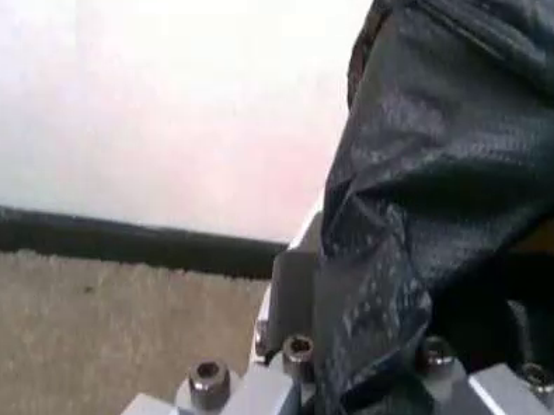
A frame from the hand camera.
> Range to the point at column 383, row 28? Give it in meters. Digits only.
0.123
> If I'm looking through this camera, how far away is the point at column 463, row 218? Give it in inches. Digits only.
4.0
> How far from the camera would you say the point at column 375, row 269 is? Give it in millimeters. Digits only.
96
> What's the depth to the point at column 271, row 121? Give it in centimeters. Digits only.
44.7
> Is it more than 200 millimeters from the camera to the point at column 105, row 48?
yes
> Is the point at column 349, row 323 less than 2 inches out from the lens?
no
